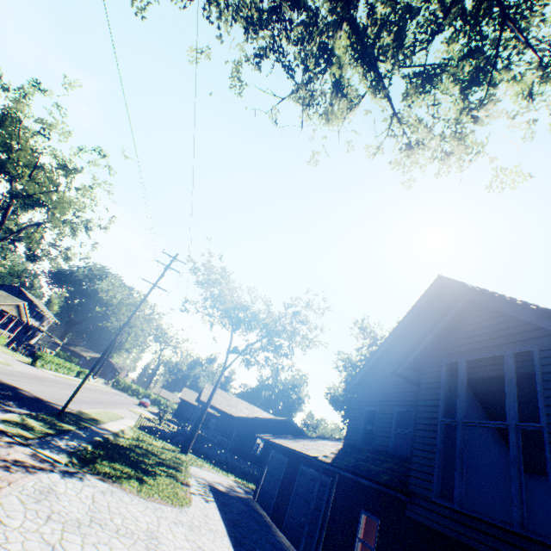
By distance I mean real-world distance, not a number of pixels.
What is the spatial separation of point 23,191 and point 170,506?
28997mm

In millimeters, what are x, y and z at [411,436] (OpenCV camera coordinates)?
(4580, 5452, 9305)

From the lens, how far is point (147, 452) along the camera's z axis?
1698 centimetres

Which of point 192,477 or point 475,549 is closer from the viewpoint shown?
point 475,549

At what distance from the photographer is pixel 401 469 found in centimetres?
835

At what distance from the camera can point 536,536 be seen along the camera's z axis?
4609mm

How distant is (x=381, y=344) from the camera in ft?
42.0

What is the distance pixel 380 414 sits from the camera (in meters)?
11.3

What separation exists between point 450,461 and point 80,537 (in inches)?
365

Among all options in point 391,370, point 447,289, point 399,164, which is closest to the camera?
point 391,370

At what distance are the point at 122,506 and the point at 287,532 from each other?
891 cm

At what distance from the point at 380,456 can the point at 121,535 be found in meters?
8.10

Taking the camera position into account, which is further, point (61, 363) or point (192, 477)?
point (61, 363)

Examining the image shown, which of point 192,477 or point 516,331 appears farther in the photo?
point 192,477

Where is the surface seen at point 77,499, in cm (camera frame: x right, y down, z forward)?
(-539, 609, 748)

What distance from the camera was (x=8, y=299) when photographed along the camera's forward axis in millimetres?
39969

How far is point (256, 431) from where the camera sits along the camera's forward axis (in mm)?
31219

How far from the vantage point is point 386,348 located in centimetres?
1284

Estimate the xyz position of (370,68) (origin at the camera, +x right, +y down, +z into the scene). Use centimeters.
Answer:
(273, -594, 791)

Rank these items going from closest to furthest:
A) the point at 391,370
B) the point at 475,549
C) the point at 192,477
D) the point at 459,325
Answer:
the point at 475,549
the point at 459,325
the point at 391,370
the point at 192,477

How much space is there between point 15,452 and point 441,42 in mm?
18636

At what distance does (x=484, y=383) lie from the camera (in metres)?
14.8

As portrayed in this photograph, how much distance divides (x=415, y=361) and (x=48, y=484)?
11252mm
